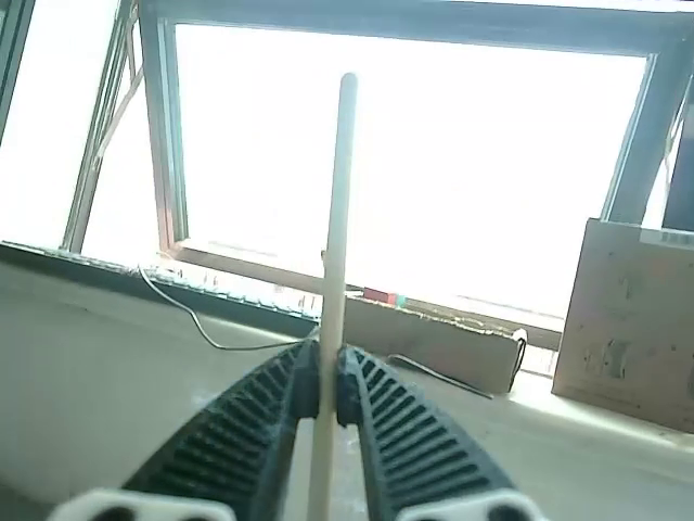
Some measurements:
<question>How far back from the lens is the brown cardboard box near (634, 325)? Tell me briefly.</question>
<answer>Approximately 47.6 cm.</answer>
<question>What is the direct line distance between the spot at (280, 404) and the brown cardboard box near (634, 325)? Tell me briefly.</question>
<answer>Around 46.9 cm, point to point.</answer>
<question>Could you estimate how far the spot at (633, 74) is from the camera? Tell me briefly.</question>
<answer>Around 68.8 cm.</answer>
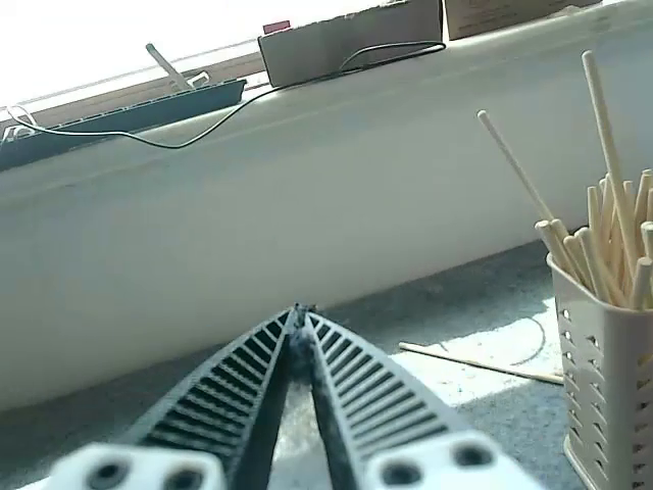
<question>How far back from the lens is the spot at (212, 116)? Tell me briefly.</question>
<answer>Approximately 45.0 cm.</answer>
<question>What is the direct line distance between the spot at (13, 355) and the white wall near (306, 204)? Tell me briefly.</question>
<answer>Around 38.2 cm, point to point.</answer>
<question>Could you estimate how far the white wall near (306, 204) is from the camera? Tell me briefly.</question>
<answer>Around 53.0 cm.</answer>
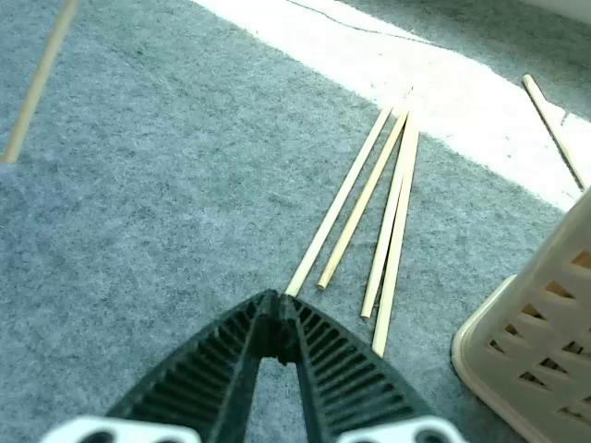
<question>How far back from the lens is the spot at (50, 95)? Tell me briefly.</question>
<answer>Approximately 28.9 cm.</answer>
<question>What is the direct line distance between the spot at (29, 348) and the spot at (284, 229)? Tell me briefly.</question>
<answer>Around 12.9 cm, point to point.</answer>
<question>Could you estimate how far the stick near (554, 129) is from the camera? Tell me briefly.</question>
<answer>Around 28.3 cm.</answer>
